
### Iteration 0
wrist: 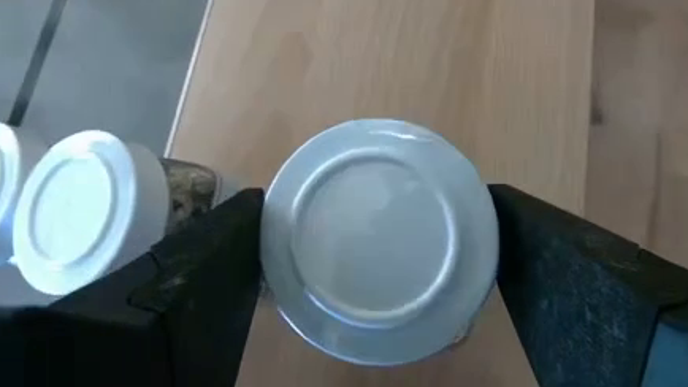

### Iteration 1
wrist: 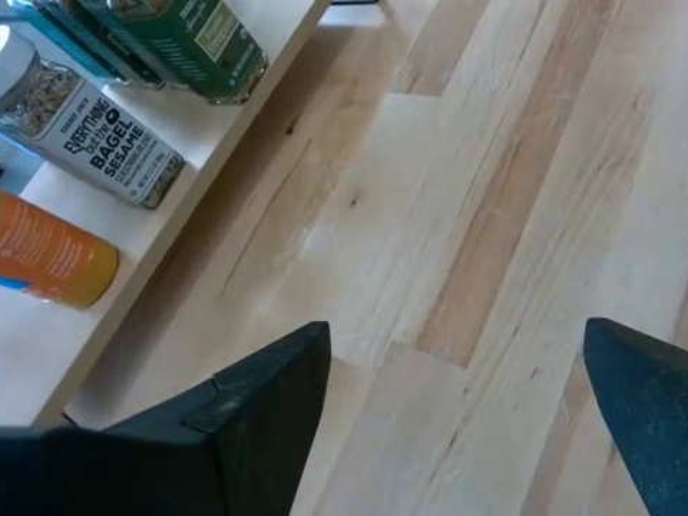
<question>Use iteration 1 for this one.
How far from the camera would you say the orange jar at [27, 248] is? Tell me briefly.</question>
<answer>I'd estimate 244 mm.</answer>
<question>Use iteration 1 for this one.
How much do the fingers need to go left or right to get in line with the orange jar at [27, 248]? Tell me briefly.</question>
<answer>Estimate: 214 mm to the left.</answer>
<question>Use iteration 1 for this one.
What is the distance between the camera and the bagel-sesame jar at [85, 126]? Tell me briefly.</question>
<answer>The camera is 255 mm from the bagel-sesame jar at [85, 126].</answer>
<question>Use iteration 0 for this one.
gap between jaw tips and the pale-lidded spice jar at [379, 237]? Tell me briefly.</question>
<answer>I estimate 17 mm.</answer>
